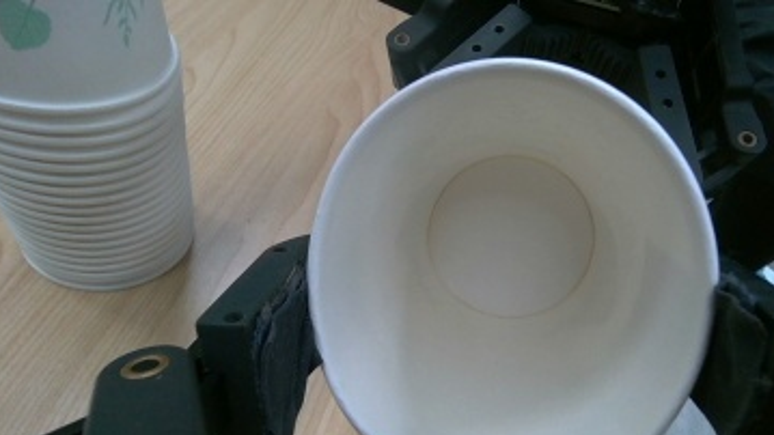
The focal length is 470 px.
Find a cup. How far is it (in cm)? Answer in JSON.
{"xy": [512, 261], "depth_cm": 13.8}
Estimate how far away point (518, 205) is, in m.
0.13
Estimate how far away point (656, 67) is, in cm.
13.9
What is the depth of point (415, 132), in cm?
9.0
